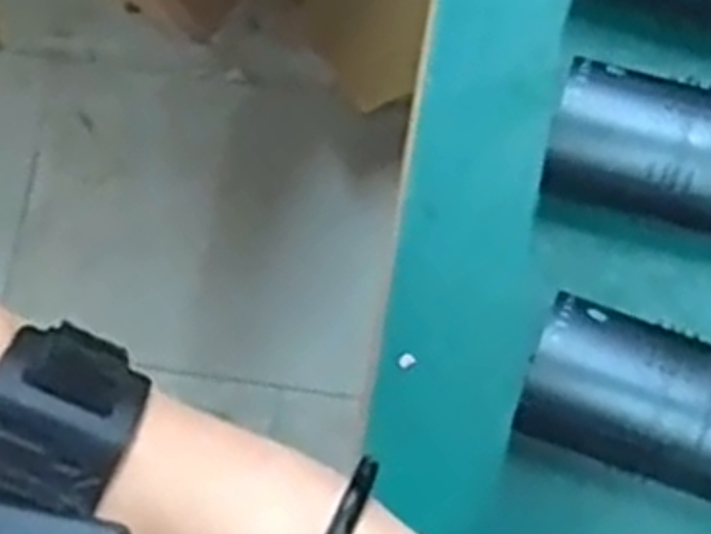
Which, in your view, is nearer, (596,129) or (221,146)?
(596,129)

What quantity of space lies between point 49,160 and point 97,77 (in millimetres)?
98

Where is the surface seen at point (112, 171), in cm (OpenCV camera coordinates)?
(-24.7, -9.7, 133.9)

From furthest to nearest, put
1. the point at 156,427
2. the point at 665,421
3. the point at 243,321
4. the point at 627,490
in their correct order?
1. the point at 243,321
2. the point at 627,490
3. the point at 665,421
4. the point at 156,427

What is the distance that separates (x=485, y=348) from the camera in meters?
0.508

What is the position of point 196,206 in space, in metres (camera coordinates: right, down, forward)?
(-0.159, -0.061, 1.318)

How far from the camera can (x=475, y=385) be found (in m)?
0.503

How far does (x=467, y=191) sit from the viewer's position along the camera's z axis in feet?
1.732

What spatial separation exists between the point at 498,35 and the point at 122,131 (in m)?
0.861

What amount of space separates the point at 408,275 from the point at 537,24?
4.68 inches

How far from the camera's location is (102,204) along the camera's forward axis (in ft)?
4.368

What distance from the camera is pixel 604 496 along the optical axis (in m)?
0.488

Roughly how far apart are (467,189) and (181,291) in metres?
0.799

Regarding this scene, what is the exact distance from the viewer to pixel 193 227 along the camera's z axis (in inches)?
51.62

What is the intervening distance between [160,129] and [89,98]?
0.080 meters

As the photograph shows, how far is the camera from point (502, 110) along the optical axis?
1.744 feet

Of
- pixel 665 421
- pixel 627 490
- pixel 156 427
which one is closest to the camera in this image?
pixel 156 427

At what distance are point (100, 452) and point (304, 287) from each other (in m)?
0.956

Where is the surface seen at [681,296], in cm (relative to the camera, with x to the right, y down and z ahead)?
(13.0, 1.2, 50.4)

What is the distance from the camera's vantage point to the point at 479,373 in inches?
19.95

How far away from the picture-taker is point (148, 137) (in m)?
1.338

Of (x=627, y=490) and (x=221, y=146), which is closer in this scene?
(x=627, y=490)
